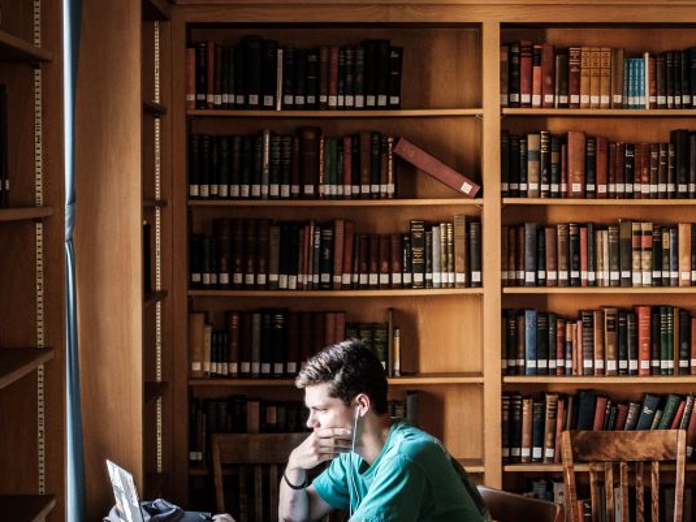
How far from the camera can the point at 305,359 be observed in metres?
4.53

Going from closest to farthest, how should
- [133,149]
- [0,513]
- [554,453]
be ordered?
[0,513] → [133,149] → [554,453]

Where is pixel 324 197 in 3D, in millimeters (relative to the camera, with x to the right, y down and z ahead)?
(-85, -236, 4486)

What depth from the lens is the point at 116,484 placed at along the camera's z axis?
3.34 m

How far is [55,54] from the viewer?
2.78 m

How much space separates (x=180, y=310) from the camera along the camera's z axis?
4453 mm

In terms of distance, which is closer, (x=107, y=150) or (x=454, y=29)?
(x=107, y=150)

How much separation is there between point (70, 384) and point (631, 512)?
2150 mm

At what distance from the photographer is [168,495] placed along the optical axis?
442cm

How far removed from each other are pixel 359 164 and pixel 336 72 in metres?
0.35

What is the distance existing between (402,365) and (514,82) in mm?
1167

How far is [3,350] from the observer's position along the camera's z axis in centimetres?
279

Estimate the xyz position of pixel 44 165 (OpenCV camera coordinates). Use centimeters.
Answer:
(-68, -22, 279)

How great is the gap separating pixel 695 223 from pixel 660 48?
695 millimetres

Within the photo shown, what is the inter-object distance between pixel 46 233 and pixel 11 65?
389 millimetres

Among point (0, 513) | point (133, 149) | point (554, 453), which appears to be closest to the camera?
point (0, 513)

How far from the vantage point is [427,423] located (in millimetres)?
4688

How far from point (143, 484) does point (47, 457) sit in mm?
1146

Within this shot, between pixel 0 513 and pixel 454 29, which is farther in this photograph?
pixel 454 29

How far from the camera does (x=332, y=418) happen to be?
10.9ft

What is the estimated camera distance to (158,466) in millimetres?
4362

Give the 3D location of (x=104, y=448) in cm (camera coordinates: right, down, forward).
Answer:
(-75, 58, 386)
